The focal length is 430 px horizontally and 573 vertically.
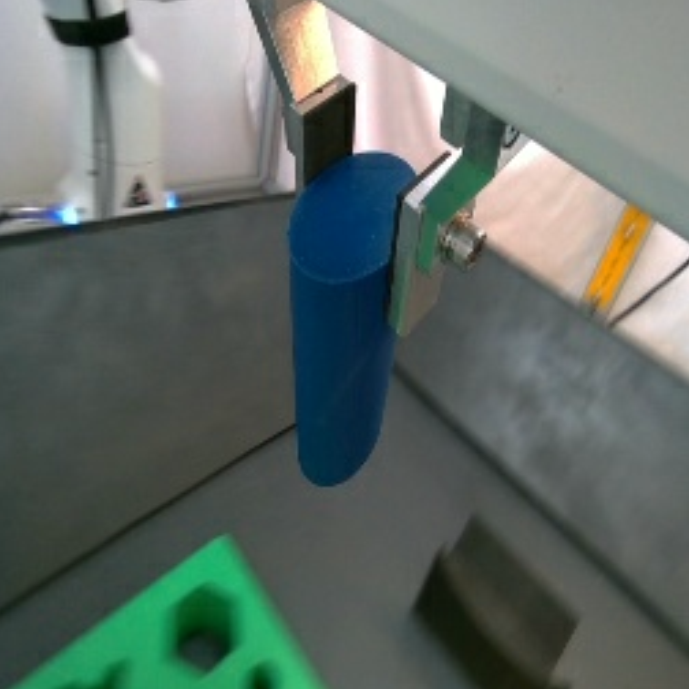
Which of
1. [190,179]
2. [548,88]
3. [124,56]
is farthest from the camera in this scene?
[190,179]

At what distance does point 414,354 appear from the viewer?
0.65 m

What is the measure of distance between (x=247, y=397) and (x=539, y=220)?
506 mm

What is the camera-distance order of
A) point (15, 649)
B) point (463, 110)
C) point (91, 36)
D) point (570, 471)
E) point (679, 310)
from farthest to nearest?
point (679, 310)
point (570, 471)
point (91, 36)
point (15, 649)
point (463, 110)

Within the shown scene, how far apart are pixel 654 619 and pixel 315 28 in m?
0.58

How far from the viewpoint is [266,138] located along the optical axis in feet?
3.39

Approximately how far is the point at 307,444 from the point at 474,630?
0.911 feet

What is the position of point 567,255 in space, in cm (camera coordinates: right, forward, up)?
(35.1, 67.9, 10.5)

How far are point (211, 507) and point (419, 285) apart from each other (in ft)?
1.23

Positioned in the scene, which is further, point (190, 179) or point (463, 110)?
point (190, 179)

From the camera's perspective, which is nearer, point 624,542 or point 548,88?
point 548,88

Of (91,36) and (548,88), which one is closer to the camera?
(548,88)

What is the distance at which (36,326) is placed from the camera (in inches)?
13.94

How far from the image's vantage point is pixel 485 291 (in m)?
0.64

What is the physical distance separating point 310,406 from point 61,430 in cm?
31.4

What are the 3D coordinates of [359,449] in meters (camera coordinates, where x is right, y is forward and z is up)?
(0.006, 0.167, -0.031)

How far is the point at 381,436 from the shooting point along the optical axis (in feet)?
1.84

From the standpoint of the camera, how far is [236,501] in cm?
44.2

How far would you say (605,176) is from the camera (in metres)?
0.06

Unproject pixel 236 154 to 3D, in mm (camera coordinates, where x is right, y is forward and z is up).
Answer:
(-270, 1062, 356)

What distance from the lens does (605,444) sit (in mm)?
538

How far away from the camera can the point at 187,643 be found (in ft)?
1.11

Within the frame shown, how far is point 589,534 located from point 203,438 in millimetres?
458
